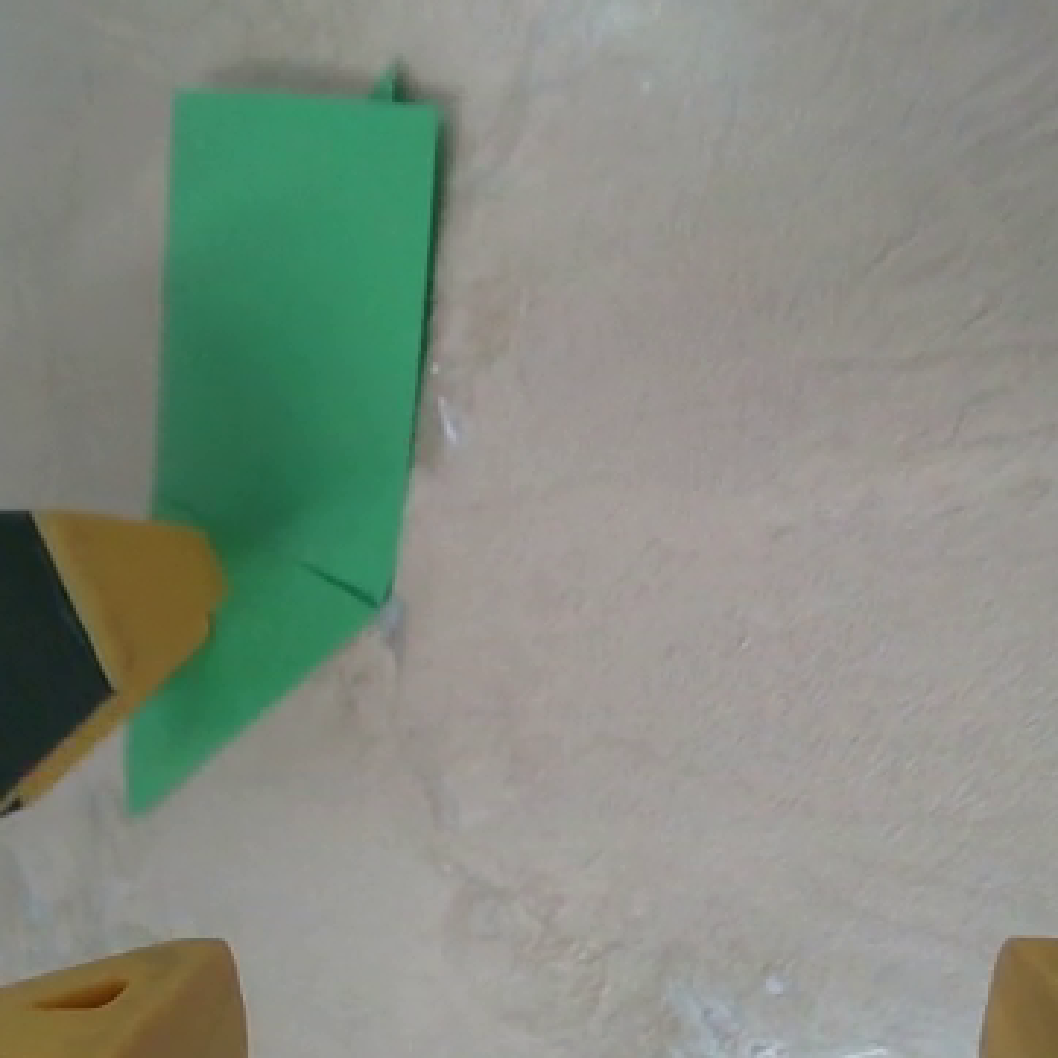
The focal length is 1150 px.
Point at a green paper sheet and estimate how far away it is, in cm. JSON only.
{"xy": [299, 235], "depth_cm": 25.3}
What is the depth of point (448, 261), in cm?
22.8
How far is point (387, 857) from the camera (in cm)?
25.2
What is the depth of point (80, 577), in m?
0.207
